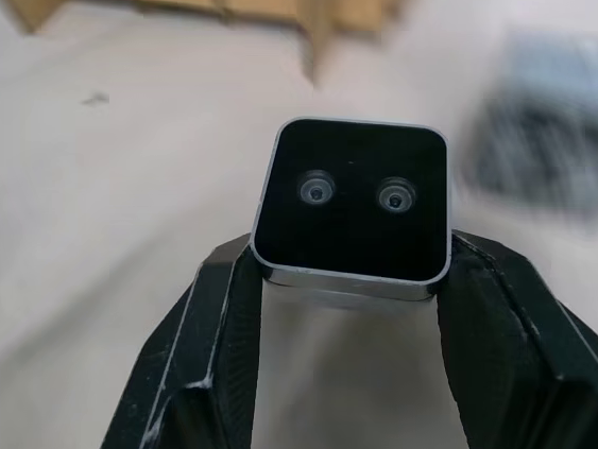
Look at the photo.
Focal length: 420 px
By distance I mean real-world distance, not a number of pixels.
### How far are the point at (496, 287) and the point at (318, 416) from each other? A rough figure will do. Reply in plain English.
The straight-line distance between the point at (496, 287) and the point at (318, 416) is 5 centimetres.

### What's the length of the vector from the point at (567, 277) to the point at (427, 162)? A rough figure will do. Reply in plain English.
The real-world distance between the point at (567, 277) and the point at (427, 162) is approximately 5 centimetres.

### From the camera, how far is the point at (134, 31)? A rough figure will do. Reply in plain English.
The point at (134, 31) appears at a camera distance of 19 centimetres.

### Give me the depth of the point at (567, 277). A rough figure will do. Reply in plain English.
The point at (567, 277) lies at roughly 11 centimetres from the camera.

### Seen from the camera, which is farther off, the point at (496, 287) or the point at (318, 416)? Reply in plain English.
Comparing the point at (318, 416) and the point at (496, 287), the more distant object is the point at (318, 416).

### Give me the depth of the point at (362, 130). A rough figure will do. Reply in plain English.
From the lens, the point at (362, 130) is about 10 centimetres away.

